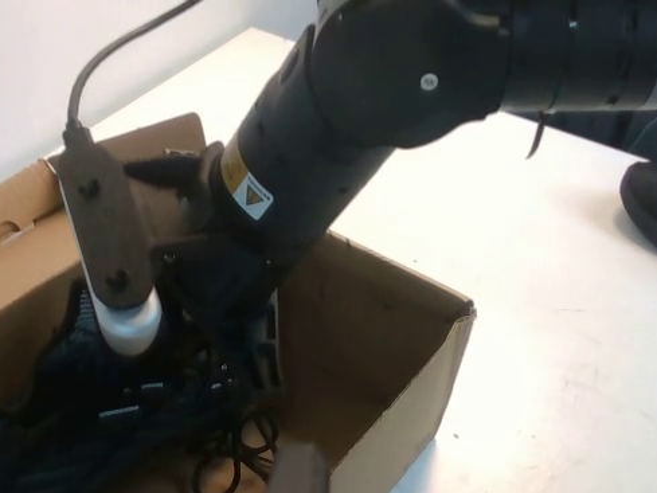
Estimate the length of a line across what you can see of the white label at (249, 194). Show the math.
Actual size ~ 1.5 cm
Edges: (239, 184), (265, 209)
Size in pixels = sqrt((265 - 239)**2 + (209 - 184)**2) = 36 px
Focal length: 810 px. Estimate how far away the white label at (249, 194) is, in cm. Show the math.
Depth = focal length * actual size / size in pixels = 810 * 1.5 / 36 = 33.8 cm
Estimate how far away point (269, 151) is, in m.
0.323
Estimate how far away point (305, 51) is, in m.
0.296
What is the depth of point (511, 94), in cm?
27.6
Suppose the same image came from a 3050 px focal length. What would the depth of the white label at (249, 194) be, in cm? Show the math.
Depth = focal length * actual size / size in pixels = 3050 * 1.5 / 36 = 127.1 cm
